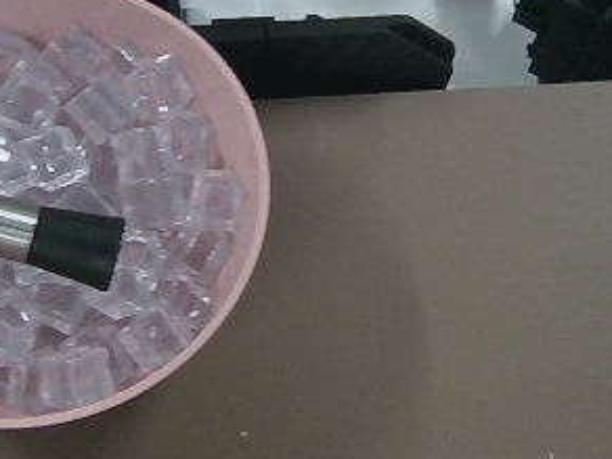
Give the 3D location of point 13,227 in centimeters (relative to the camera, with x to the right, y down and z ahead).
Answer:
(-11.7, -0.1, 39.3)

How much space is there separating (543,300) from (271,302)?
14.0 centimetres

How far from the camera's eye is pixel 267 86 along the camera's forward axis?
1.746 feet

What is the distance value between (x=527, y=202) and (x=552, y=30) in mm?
152

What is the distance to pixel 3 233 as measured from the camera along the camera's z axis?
39.2cm

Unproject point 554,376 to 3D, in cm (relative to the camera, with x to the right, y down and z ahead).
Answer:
(12.4, 7.3, 48.9)

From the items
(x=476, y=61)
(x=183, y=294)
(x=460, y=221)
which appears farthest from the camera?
(x=476, y=61)

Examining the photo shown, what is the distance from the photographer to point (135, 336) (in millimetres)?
429

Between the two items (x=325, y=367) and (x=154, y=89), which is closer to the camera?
(x=154, y=89)

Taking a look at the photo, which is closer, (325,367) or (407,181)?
(325,367)

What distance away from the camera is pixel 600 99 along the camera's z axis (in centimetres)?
54.7

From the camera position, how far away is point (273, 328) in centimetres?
48.8

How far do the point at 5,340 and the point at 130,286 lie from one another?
0.189 feet

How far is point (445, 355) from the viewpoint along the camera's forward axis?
1.603ft

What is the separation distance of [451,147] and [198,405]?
0.19 m

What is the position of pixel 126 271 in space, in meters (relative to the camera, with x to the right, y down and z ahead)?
(-0.080, 0.019, 0.439)

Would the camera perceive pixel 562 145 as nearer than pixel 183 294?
No

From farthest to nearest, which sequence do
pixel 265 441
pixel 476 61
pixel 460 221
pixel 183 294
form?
pixel 476 61, pixel 460 221, pixel 265 441, pixel 183 294

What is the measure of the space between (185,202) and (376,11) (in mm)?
294

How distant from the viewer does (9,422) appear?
14.65 inches

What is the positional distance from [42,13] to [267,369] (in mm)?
200

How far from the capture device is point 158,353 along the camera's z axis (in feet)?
1.39

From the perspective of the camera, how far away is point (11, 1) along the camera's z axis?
17.41 inches
